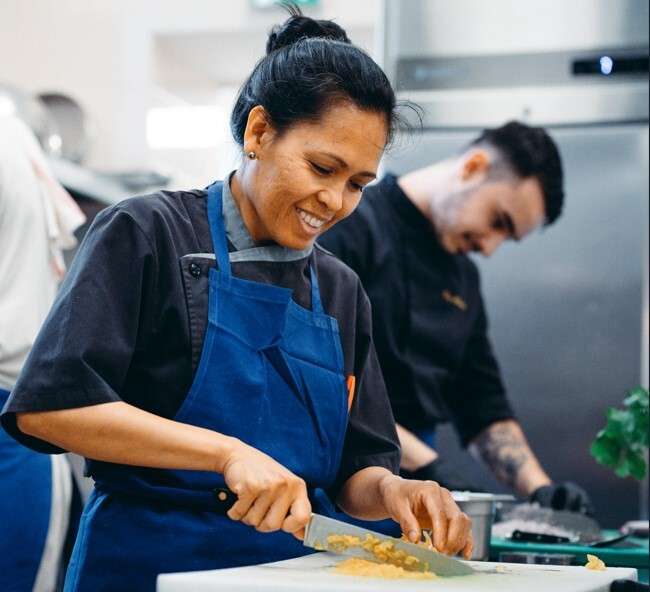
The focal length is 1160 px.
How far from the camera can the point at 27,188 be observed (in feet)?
7.21

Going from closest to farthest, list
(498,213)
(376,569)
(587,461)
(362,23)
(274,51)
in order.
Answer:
(376,569) → (274,51) → (498,213) → (587,461) → (362,23)

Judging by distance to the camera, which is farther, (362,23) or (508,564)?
(362,23)

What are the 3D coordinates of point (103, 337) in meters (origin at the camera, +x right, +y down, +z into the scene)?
(-0.25, 0.05, 1.32)

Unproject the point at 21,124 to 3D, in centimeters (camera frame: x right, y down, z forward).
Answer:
(-62, -35, 235)

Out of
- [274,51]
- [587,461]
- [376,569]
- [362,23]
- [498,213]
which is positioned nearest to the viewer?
[376,569]

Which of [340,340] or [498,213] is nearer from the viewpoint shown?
[340,340]

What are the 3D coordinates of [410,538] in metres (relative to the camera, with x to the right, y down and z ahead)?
(0.11, 0.31, 1.46)

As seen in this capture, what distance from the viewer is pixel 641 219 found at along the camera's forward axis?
3.28 m

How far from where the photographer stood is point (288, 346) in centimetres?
148

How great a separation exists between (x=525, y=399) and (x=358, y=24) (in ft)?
8.66

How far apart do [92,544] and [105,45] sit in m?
4.59

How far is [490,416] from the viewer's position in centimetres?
295

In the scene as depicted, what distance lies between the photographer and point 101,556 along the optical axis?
137 centimetres

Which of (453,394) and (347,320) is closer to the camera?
(347,320)

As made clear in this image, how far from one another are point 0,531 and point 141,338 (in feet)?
2.67

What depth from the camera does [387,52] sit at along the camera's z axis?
344 centimetres

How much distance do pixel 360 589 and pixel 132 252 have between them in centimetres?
50

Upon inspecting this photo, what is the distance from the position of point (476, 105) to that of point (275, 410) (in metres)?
2.11

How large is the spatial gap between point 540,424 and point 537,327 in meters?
0.28

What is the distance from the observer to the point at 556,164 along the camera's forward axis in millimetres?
2779

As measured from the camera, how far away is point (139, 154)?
5559mm

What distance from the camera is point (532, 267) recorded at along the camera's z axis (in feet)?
11.1
